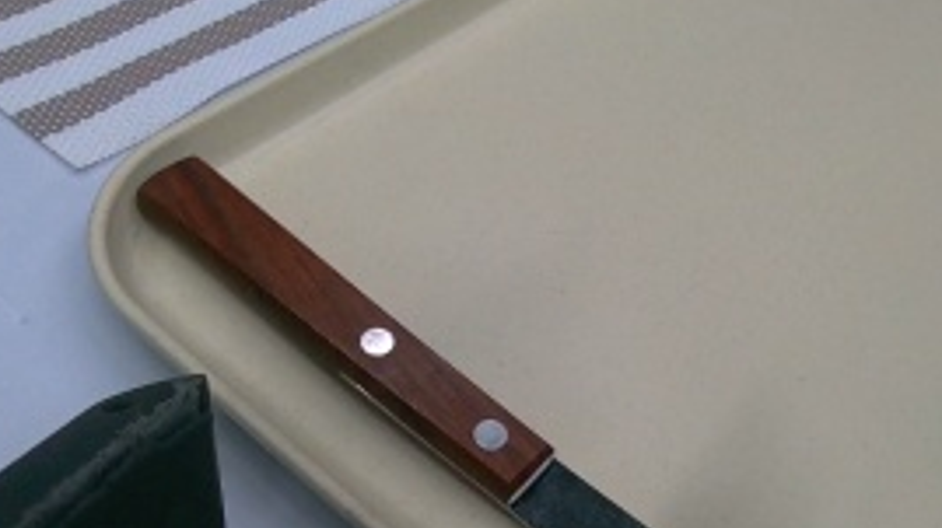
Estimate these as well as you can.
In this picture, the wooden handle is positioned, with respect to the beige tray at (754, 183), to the left.
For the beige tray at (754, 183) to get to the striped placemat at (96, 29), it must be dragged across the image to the left.
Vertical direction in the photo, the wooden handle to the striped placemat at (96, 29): up.
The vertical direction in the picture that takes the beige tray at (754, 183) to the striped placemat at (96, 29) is up.
